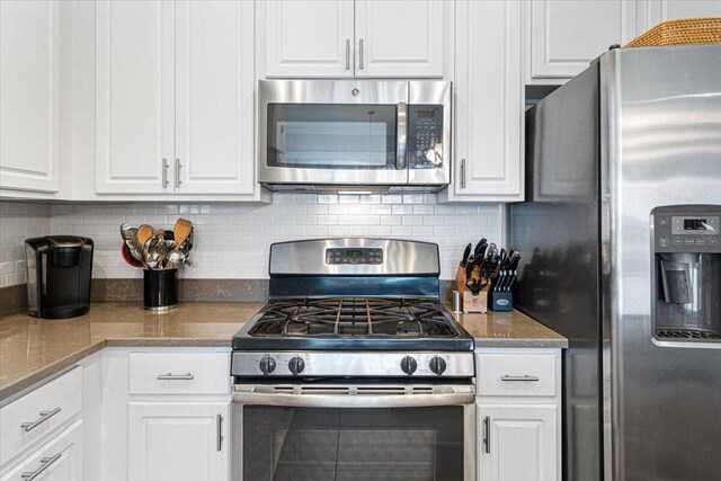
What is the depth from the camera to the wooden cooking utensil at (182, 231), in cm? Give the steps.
Opposite edges: (184, 218), (178, 249)
Physical size across the view ≈ 14.2 cm
Apparent size = √((184 − 178)² + (249 − 218)²) = 32 px
Focal length ≈ 460 px
Depth = focal length × physical size ÷ apparent size = 460 × 14.2 ÷ 32 = 204.1 cm
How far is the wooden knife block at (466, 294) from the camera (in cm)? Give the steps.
Opposite edges: (464, 267), (464, 313)
Physical size across the view ≈ 19.4 cm
Apparent size = 313 − 267 = 46 px
Depth = focal length × physical size ÷ apparent size = 460 × 19.4 ÷ 46 = 194.0 cm
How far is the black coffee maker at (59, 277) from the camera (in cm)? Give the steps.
Opposite edges: (59, 235), (59, 318)
Physical size across the view ≈ 32.8 cm
Apparent size = 318 − 235 = 83 px
Depth = focal length × physical size ÷ apparent size = 460 × 32.8 ÷ 83 = 181.8 cm
